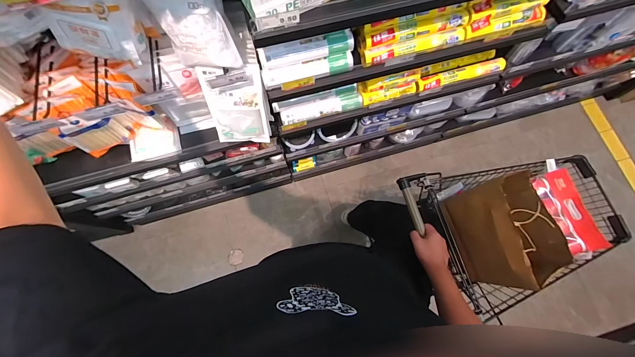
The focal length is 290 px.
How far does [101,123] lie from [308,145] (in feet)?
2.514

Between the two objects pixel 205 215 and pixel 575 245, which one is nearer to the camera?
pixel 575 245

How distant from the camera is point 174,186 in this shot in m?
1.334

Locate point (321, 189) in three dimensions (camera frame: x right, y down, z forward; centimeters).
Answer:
(2.6, 6.6, 174.2)

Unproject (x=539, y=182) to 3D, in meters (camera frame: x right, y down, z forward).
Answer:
(0.808, 0.016, 1.056)

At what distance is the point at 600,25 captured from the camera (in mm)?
1065

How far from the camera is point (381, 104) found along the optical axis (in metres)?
1.094

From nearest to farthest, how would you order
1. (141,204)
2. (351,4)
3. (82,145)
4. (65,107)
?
(351,4), (65,107), (82,145), (141,204)

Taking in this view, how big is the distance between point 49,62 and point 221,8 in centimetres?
50.3

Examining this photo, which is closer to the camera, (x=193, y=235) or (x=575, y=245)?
(x=575, y=245)

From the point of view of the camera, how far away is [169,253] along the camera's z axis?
1.663 metres

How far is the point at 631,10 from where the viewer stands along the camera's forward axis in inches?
40.36

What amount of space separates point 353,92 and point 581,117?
6.620ft

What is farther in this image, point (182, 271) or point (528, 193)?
point (182, 271)

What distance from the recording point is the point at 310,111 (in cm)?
103.2

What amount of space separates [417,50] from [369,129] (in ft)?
1.615

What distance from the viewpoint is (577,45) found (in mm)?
1170

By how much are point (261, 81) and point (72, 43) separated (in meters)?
0.417

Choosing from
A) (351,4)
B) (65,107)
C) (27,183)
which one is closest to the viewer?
(27,183)

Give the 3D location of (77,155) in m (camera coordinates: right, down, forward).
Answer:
(-0.838, -0.079, 1.011)

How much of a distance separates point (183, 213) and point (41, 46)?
1.035 metres

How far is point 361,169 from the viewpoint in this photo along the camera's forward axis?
1760 millimetres

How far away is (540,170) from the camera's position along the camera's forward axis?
3.481 ft
